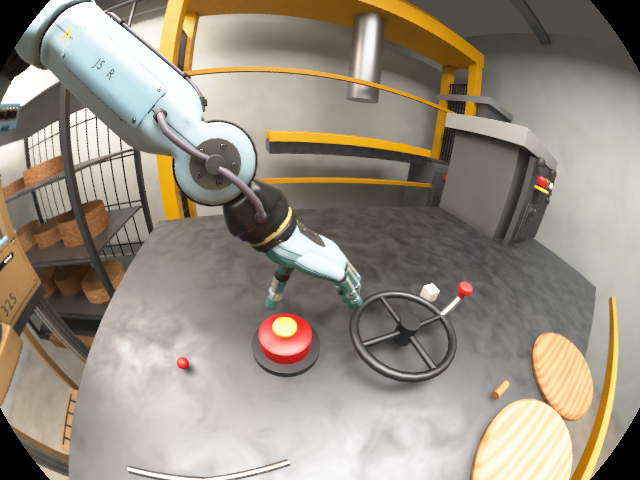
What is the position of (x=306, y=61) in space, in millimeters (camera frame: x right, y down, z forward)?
(-126, -1669, 1556)

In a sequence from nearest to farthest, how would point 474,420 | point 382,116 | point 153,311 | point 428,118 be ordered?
point 474,420 < point 153,311 < point 382,116 < point 428,118

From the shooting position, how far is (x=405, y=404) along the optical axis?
0.24 metres

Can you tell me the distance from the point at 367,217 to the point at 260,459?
2.631 ft

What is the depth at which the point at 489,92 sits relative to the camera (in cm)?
152.6

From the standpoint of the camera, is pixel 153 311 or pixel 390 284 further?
pixel 390 284

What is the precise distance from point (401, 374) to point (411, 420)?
8.0 centimetres

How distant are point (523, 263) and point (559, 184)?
153.4 centimetres

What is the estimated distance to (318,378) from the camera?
27.9cm

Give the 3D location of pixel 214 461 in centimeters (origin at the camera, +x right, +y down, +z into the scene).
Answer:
(-12.9, 27.1, 14.3)

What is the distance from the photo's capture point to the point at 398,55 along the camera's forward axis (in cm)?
170.1

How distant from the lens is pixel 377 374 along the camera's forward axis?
28.8 centimetres

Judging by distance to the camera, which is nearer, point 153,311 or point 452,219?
point 153,311

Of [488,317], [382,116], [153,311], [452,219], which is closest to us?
[153,311]

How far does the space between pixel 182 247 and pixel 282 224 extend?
0.49m

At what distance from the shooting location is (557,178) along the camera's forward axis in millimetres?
1067

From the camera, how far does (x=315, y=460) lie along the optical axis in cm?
16.8

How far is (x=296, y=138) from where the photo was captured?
4.044 ft

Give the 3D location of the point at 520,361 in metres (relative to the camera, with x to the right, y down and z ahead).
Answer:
(0.420, 0.255, 0.265)

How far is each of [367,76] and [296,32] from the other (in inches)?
39.02

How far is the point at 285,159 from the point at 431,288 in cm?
190.0

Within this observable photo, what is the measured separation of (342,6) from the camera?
0.87 m

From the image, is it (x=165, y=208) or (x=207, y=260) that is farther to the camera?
(x=165, y=208)
